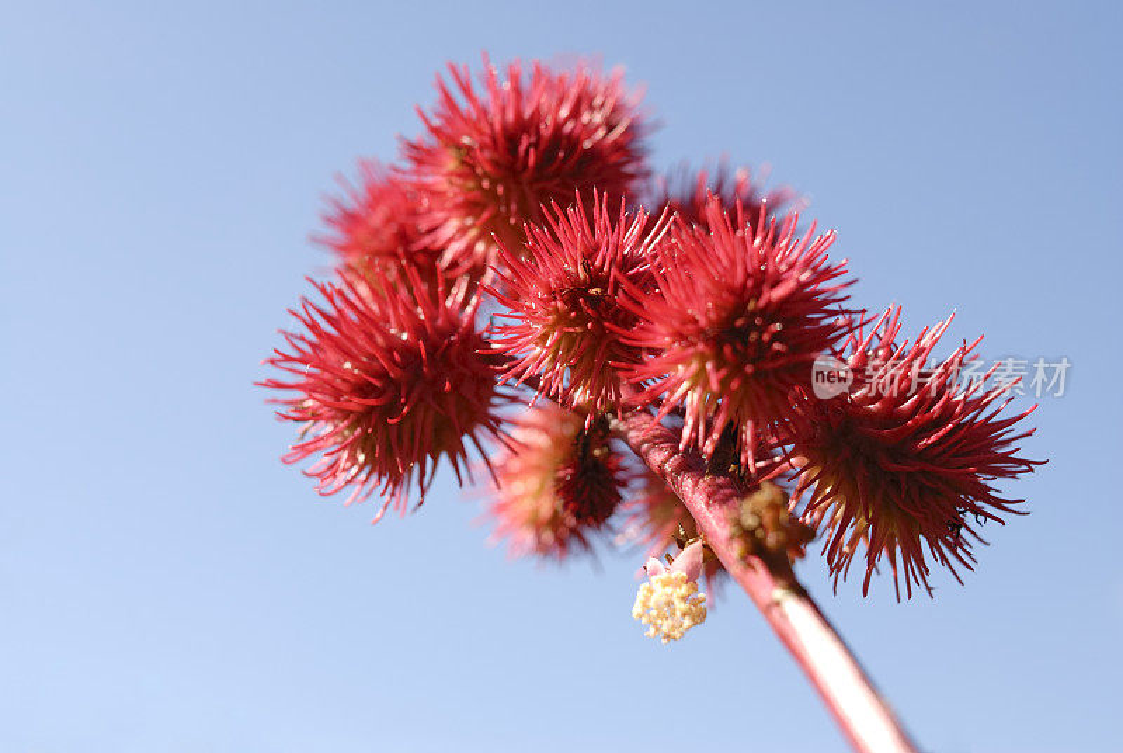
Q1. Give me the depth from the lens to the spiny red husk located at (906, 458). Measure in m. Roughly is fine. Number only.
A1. 0.14

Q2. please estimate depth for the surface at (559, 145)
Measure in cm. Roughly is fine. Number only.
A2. 18

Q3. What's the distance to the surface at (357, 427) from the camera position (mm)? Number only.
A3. 149

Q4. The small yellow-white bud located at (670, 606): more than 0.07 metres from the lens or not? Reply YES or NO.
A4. YES

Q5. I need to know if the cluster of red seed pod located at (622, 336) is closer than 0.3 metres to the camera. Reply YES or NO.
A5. YES

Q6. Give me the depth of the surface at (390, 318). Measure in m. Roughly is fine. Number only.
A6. 0.15

